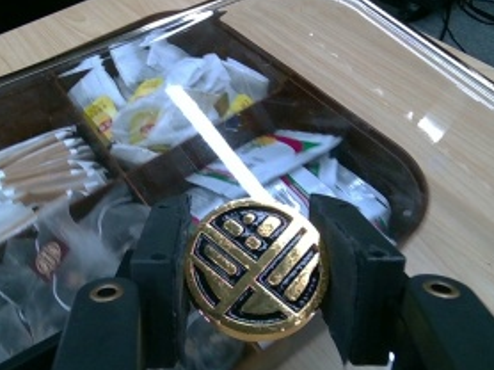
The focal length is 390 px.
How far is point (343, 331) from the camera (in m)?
0.078
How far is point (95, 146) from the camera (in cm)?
24.8
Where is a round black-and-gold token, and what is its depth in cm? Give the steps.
Location: (256, 276)
Edges: (256, 201), (256, 340)
Apparent span = 340 - 201 = 139 px
Actual span: about 3.2 cm
Depth = focal length * actual span / apparent span = 390 * 3.2 / 139 = 9.0 cm
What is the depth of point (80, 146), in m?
0.256
